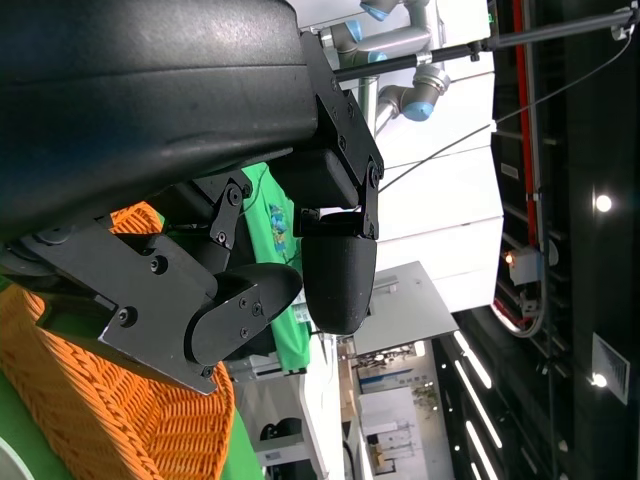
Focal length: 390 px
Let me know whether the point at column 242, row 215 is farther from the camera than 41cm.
Yes
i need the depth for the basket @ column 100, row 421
26.3cm
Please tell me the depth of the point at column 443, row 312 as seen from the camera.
136.8cm
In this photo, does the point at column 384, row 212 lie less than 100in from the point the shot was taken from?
Yes
